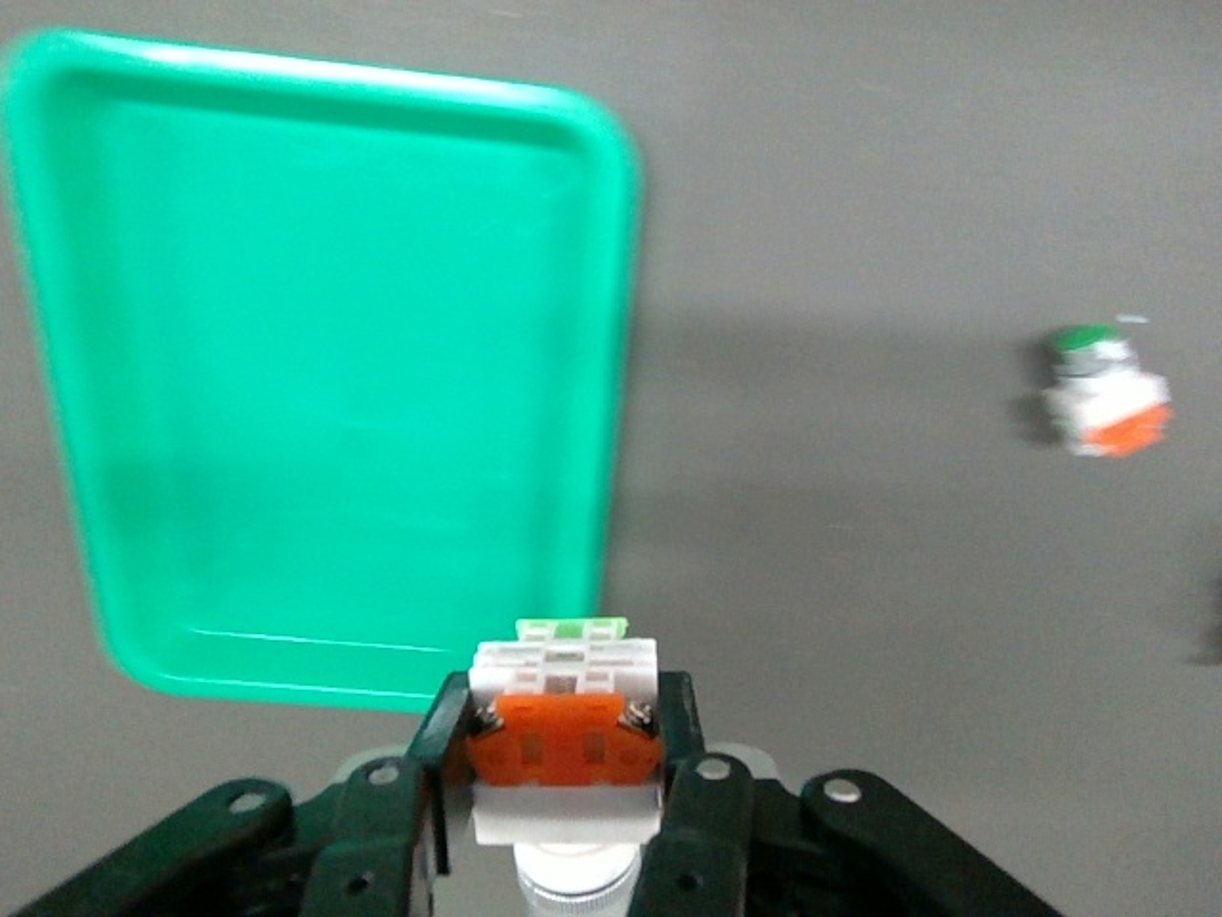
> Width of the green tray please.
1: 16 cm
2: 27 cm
2: 27 cm
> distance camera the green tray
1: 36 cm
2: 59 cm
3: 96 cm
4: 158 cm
1: 36 cm
